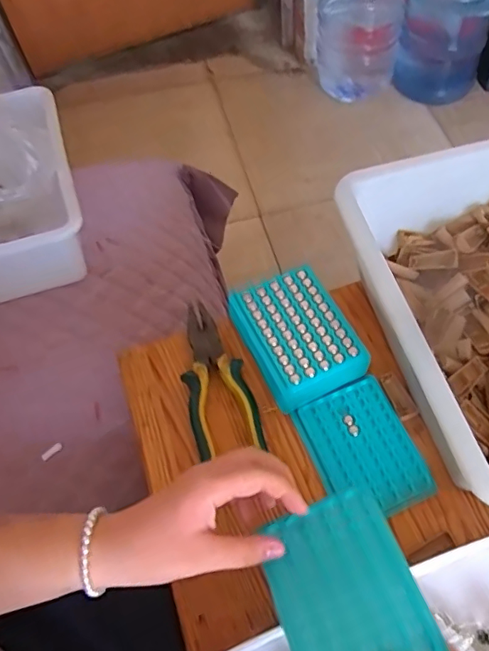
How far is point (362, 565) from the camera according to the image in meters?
0.360

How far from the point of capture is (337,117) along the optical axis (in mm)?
1701

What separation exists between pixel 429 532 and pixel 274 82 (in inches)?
59.91

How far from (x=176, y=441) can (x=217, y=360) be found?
87 millimetres

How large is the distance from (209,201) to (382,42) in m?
0.880

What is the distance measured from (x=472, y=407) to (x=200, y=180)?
652mm

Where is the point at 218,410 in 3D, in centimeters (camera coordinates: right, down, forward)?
(-2.4, 8.4, 52.0)

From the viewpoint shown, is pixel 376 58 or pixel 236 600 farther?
pixel 376 58

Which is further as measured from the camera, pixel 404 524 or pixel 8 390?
pixel 8 390

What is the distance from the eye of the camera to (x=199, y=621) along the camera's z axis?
1.407ft

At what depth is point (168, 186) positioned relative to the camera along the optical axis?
824 millimetres

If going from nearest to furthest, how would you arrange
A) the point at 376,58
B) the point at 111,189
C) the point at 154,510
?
the point at 154,510 < the point at 111,189 < the point at 376,58

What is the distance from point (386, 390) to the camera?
518 millimetres

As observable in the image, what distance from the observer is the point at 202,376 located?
20.43 inches

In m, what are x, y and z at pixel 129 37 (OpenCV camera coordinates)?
(-0.444, -1.135, 2.135)

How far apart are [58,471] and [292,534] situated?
1.063 feet

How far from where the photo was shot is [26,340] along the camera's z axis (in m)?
0.668

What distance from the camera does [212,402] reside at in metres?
0.521

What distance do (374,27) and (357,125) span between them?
12.55 inches

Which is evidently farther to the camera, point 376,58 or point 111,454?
point 376,58

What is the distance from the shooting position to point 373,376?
517 millimetres

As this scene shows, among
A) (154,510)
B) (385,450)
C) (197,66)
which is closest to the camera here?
(154,510)

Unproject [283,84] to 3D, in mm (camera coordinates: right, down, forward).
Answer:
(129, -758, 1649)
